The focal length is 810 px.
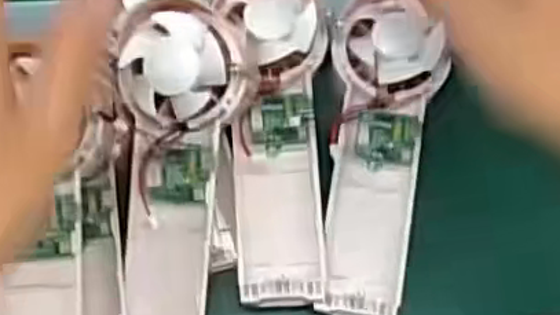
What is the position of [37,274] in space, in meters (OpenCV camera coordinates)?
(-0.109, 0.052, 0.358)

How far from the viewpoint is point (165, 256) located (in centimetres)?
39.1

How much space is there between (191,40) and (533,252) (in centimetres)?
25.5

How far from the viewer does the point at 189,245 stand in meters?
0.390

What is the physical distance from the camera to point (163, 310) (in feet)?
1.285

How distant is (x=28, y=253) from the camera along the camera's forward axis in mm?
359

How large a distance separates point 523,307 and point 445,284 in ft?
0.163

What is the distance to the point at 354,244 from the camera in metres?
0.444

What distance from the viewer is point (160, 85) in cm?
37.7

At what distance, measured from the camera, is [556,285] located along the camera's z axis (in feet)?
1.598

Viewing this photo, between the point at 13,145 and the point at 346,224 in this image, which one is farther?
the point at 346,224

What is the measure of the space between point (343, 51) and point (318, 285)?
13.0 centimetres

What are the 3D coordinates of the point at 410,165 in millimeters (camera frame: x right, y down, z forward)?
(67, 4, 419)

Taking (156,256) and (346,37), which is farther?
(346,37)

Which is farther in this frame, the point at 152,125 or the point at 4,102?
the point at 152,125

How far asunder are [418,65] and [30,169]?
0.793ft

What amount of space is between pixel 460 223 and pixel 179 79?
227 millimetres

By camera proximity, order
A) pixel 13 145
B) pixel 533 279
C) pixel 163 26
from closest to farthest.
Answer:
pixel 13 145, pixel 163 26, pixel 533 279

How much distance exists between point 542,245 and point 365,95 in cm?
15.1

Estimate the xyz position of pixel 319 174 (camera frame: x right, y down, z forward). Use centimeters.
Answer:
(2.0, 0.8, 41.3)

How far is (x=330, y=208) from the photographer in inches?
16.15

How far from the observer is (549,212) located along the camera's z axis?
48.9 cm

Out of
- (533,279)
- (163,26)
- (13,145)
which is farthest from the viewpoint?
(533,279)
